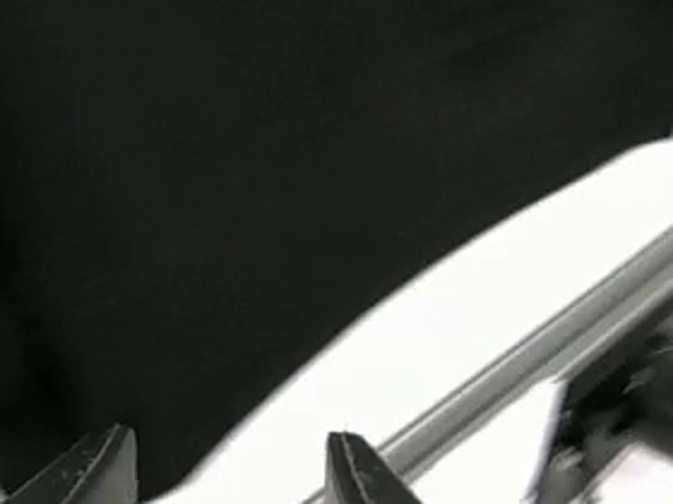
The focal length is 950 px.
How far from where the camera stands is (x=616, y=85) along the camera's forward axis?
35.0cm

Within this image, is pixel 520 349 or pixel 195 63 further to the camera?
pixel 520 349

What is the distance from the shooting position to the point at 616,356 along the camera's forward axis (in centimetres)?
49.7

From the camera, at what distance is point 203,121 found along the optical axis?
204 mm

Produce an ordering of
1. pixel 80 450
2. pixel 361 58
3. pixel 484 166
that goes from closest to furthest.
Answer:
pixel 80 450
pixel 361 58
pixel 484 166

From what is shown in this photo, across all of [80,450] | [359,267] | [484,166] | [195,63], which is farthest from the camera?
[484,166]

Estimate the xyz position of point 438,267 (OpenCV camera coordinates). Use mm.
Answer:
(34, 6, 328)

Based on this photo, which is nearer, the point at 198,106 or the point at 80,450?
the point at 80,450

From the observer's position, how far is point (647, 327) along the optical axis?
520mm

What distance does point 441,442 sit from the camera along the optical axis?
1.274 ft

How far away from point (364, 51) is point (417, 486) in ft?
0.650

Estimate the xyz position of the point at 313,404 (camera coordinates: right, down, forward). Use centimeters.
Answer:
(-0.7, 4.8, 29.6)

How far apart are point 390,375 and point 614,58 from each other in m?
0.136

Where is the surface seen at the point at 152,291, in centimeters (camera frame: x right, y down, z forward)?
(-4.1, 0.9, 21.0)

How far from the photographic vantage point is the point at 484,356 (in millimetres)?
386

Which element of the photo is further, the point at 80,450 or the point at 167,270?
the point at 167,270

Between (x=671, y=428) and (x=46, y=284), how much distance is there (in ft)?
1.327

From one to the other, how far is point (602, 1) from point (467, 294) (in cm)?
10.9

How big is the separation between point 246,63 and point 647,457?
0.515 m

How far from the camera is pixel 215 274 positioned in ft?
0.731

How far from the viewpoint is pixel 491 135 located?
300mm

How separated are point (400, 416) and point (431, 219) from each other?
0.095 m

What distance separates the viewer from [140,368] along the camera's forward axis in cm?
21.5
